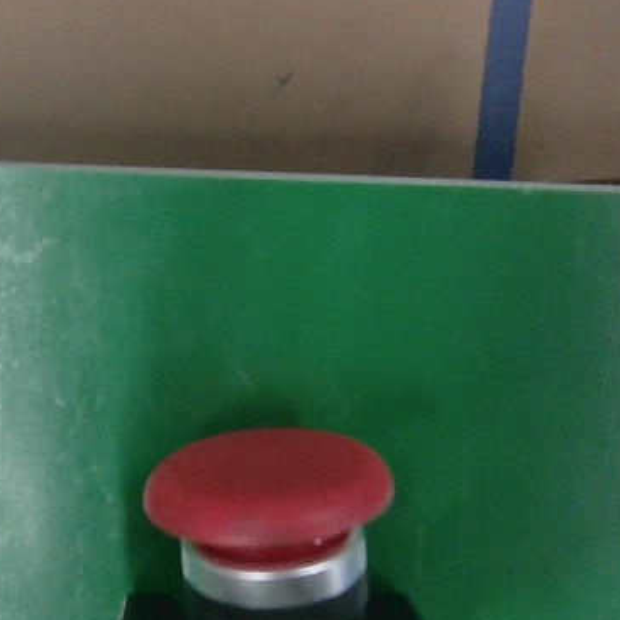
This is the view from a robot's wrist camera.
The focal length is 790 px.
[request] What's the biggest dimension of the red button (centimetres)?
[reply] Approximately 4.1 centimetres
[request] depth from camera for the red button
[centimetres]
[reply] Approximately 12.7 centimetres
